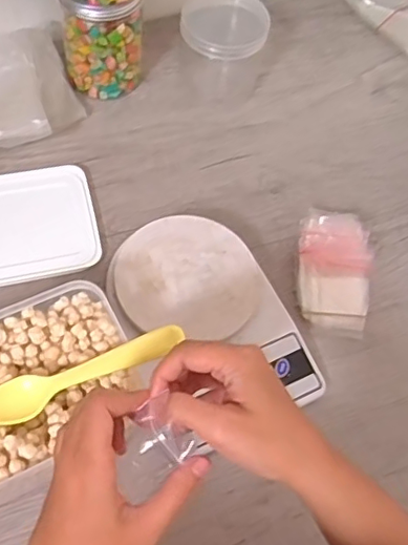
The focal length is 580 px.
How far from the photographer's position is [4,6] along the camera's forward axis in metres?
0.670

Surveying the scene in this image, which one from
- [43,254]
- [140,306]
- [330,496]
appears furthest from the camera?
[43,254]

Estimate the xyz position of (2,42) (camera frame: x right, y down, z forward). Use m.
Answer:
(-0.226, -0.258, 0.634)

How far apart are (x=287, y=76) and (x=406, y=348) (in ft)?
1.218

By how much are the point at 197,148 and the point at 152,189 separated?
77 millimetres

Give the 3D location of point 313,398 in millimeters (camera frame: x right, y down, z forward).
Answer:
(99, 114, 544)

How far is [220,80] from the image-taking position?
722mm

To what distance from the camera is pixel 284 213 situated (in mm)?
638

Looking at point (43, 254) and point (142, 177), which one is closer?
point (43, 254)

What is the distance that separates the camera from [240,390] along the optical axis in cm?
33.5

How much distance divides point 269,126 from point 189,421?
45.7cm

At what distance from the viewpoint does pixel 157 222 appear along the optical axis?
0.565 meters

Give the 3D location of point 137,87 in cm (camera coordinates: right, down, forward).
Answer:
(-8.2, -22.8, 71.1)

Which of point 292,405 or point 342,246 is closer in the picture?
point 292,405

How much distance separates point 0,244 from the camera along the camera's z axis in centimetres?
58.6

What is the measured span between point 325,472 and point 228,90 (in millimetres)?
515

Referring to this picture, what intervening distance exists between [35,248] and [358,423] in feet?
1.156

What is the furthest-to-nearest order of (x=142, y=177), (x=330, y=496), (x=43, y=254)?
(x=142, y=177) → (x=43, y=254) → (x=330, y=496)

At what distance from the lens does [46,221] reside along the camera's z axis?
1.972 feet

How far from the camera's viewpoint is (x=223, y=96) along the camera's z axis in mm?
712

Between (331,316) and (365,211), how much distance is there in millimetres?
144

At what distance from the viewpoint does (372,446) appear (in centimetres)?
52.7

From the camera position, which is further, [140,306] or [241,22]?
[241,22]
